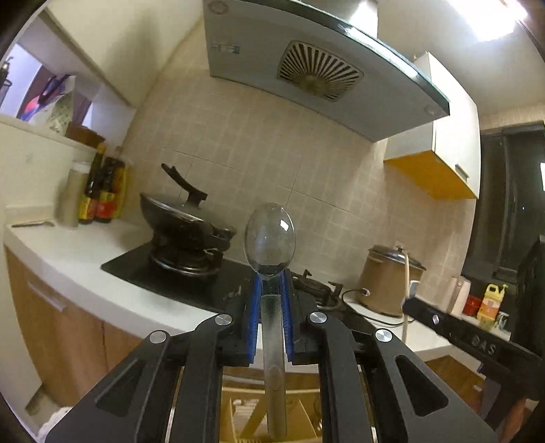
(1) Which of the two, the range hood @ (316,66) or the lidded wok @ (182,218), is further from the camera? Answer in JSON.
Solution: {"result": "range hood"}
(2) How far into the scene is the point at (330,200), counting from the camera in centimetres? A rough figure will do. Answer in JSON.
Solution: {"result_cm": 95}
(3) the depth at the point at (400,194) in centimetres? A rough figure will do. Answer in JSON.
Solution: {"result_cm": 103}
(4) What's the distance to the point at (155,130) from the camera position in centimetres? A rough figure will do. Answer in JSON.
Solution: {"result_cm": 78}
(5) Can you see whether the point at (334,184) or the point at (147,204) is farther from the camera? Answer in JSON.
Solution: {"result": "point at (334,184)"}
(6) If I'm looking through this camera, how far away is the point at (393,132) in centimetres? A rough figure will do. Answer in JSON.
Solution: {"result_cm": 80}
(7) Let me know the depth of the point at (161,135). Measure in centimetres. A rough figure will do. Answer in JSON.
Solution: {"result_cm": 79}
